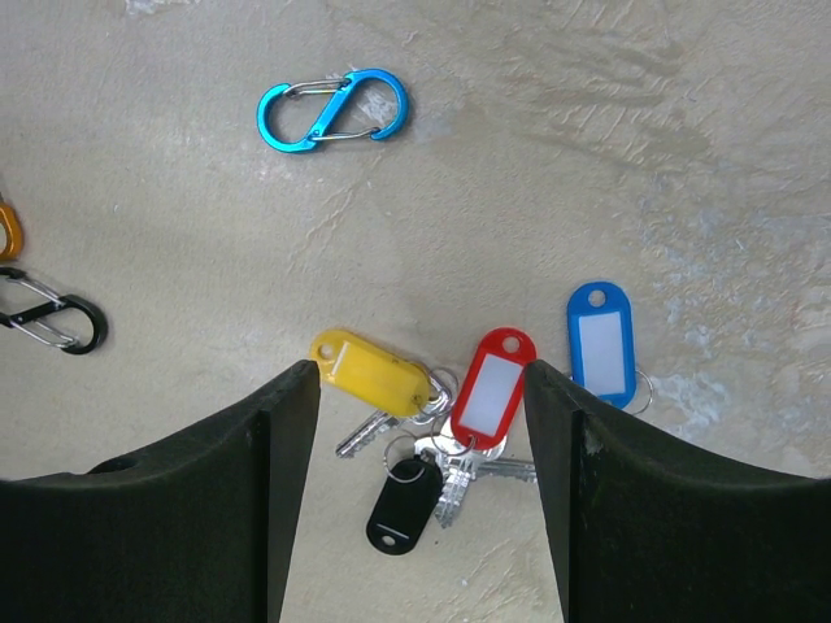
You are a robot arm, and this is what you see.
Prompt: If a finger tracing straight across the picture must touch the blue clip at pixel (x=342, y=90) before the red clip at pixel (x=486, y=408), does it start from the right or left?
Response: left

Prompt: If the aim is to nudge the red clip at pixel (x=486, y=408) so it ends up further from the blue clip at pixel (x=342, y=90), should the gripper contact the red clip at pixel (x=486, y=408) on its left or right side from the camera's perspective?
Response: left

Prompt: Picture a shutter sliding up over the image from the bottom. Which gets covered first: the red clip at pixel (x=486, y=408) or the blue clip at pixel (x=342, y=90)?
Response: the red clip

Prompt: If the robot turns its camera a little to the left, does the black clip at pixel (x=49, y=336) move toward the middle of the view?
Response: yes

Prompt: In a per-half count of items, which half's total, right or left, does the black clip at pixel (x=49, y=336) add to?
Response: left

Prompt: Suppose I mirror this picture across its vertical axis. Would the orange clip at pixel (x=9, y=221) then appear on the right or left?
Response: right

